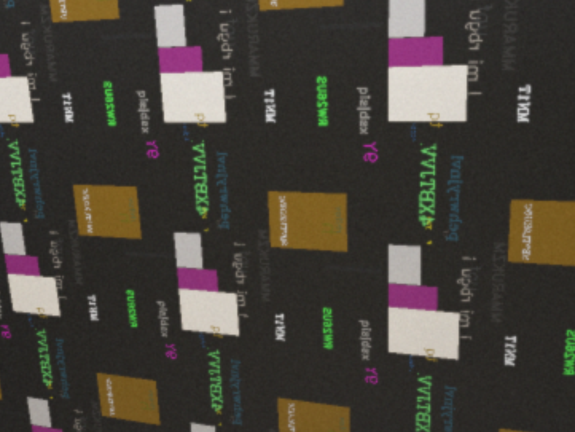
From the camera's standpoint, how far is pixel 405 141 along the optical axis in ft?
0.933

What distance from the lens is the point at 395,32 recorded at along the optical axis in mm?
277

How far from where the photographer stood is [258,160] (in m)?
0.303

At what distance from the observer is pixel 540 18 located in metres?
0.262

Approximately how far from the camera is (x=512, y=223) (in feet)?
0.919

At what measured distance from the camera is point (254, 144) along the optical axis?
30.2 cm

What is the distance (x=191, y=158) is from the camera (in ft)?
1.021

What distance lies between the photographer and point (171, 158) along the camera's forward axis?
314mm

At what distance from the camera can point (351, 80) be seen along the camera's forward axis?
28.5 centimetres
